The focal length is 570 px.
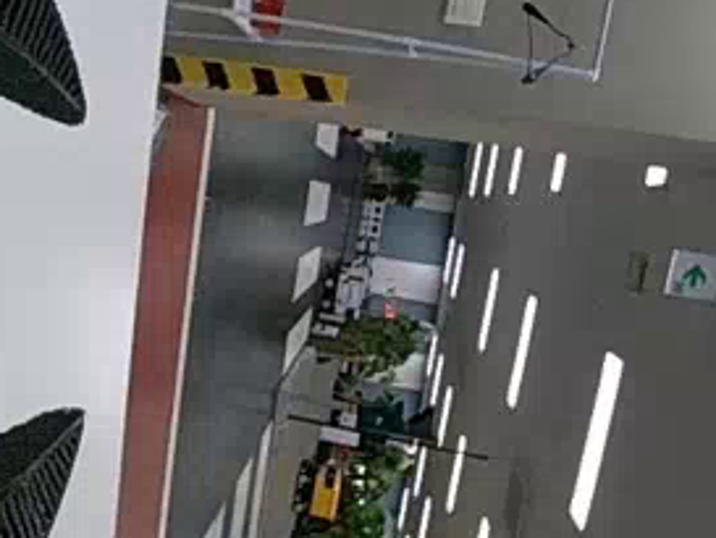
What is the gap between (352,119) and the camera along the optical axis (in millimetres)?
2542

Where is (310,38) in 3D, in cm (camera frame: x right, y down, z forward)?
(-16.8, -80.5, 196.3)

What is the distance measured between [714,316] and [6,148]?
132.56 inches

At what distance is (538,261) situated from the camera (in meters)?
6.65

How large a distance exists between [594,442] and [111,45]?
437.6 centimetres

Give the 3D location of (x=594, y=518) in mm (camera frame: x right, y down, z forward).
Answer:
(1590, 1693, 3988)

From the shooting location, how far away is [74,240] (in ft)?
1.41

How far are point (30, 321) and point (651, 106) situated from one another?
2058 mm

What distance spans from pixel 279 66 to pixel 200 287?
1770mm

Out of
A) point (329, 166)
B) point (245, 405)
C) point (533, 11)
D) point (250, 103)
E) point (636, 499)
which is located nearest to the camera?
point (533, 11)

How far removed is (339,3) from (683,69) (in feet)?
3.81

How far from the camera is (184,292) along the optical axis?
312.6cm

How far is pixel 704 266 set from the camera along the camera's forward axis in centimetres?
291.4

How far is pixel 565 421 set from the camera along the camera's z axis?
16.021ft

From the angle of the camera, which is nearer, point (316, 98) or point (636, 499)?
point (316, 98)

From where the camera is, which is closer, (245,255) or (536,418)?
(245,255)

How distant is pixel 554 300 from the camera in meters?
5.79

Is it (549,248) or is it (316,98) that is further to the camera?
(549,248)

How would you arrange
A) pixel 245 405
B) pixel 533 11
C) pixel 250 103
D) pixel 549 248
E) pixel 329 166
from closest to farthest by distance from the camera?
pixel 533 11
pixel 250 103
pixel 245 405
pixel 549 248
pixel 329 166

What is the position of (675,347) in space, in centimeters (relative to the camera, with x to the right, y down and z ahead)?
(177.6, 44.3, 334.3)

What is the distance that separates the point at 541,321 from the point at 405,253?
6.29m

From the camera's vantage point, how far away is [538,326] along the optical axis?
6.18m

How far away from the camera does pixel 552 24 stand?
1.83 m
